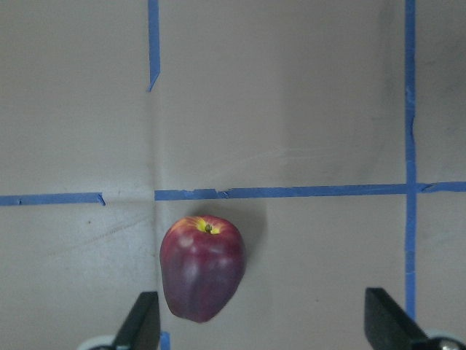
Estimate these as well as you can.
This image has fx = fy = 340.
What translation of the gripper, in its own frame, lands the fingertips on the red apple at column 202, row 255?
3.8 centimeters left, then 2.1 centimeters down, then 11.5 centimeters forward
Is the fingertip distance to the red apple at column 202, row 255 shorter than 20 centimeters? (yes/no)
Yes
